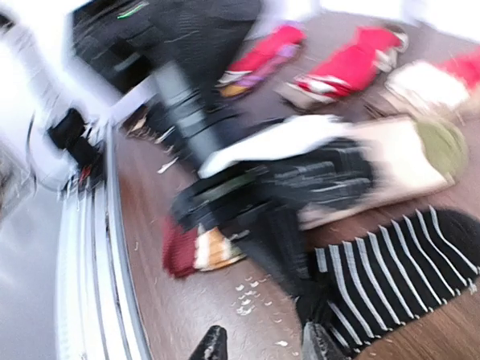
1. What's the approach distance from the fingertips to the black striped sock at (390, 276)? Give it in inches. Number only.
3.0
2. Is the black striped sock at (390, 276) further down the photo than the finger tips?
no
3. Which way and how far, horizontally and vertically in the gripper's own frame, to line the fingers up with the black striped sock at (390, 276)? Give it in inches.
right by 3.7; down by 1.6
